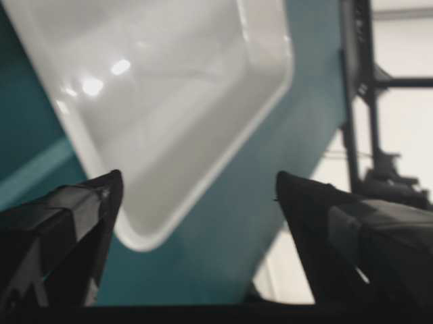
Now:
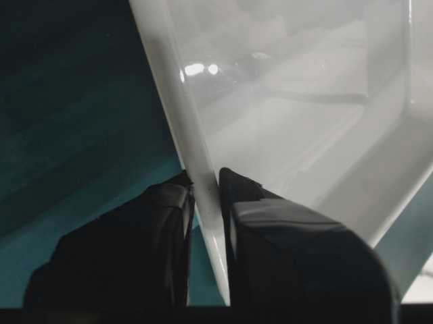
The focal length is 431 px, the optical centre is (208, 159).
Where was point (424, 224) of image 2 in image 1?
[290, 160]
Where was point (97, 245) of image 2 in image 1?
on the gripper
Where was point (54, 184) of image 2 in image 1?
out of view
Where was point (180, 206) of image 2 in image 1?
on the gripper
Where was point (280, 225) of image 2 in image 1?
on the gripper
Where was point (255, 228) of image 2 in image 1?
on the gripper
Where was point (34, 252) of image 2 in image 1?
out of view
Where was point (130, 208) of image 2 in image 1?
on the gripper
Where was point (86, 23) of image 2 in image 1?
out of view
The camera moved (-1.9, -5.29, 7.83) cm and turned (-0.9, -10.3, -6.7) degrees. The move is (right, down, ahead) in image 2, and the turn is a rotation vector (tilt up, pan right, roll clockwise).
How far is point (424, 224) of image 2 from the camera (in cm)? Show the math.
Same point in image 1: (290, 160)
Lens distortion: small
With the camera's turn undone = (290, 160) rotated by (0.9, 10.3, 6.7) degrees = (374, 168)
Disparity in y = 168 - 224 = -56 px
Pixels from centre = 168 - 159 = 9 px
Depth = (focal length · move down - pixels from centre · move ahead) / disparity = (431 · (-5.29) - 9 · 7.83) / (-56) = (-2279.99 - 70.47) / (-56) = -2350.46 / (-56) = 42.0 cm
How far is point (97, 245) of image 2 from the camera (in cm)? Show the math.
Same point in image 1: it moves with the camera, so can't triangulate
Depth ≈ 8.9 cm
